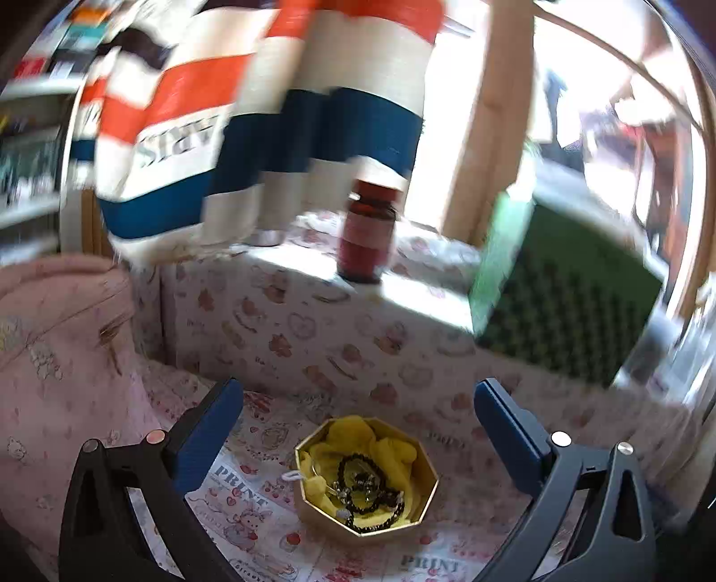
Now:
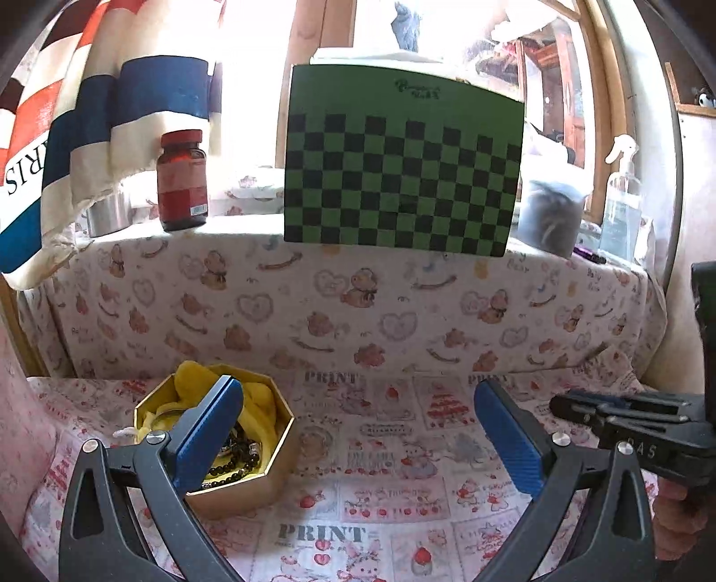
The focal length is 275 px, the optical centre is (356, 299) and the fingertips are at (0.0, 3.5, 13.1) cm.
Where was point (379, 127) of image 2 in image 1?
[573, 281]
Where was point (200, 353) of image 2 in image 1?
[339, 393]
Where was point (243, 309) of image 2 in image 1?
[403, 374]
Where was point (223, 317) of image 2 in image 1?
[381, 374]
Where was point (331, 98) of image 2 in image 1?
[553, 247]
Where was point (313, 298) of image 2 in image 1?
[467, 383]
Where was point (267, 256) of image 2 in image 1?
[447, 343]
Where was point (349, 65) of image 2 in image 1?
[568, 218]
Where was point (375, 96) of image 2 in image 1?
[580, 256]
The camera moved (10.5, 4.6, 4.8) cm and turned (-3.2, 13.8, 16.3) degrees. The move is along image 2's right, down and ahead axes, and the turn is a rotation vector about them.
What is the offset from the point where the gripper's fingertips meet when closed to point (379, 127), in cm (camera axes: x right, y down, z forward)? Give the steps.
Same point in image 1: (573, 281)
Lens distortion: large, but it has little effect on this depth
Corrected for the turn = (573, 281) rotated by (3.2, -13.8, -16.3) degrees = (470, 225)
Shift in y = 225 − 127 = 98 px
Pixels from centre = 225 − 299 = -74 px
Depth = (focal length × move down − pixels from centre × move ahead) / shift = (275 × 4.6 − (-74) × 4.8) / 98 = (1265 − (-355.2)) / 98 = 1620.2 / 98 = 16.5 cm
Right of the camera ≈ 1.6 cm
Down from the camera ≈ -12.0 cm
Offset = (right, down, depth) − fingertips = (1.6, -12.0, 16.5) − (0.0, 3.5, 13.1) = (1.6, -15.5, 3.4) cm
Is that point where the fingertips would close? no
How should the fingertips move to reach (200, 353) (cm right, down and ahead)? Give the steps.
Same point in image 1: (339, 393)
Lens distortion: too large to triangulate
Estimated depth ≈ 26.1 cm
Right of the camera ≈ -16.9 cm
Down from the camera ≈ 6.0 cm
Offset = (right, down, depth) − fingertips = (-16.9, 6.0, 26.1) − (0.0, 3.5, 13.1) = (-16.9, 2.5, 13.0) cm
Is that point where the fingertips would close? no
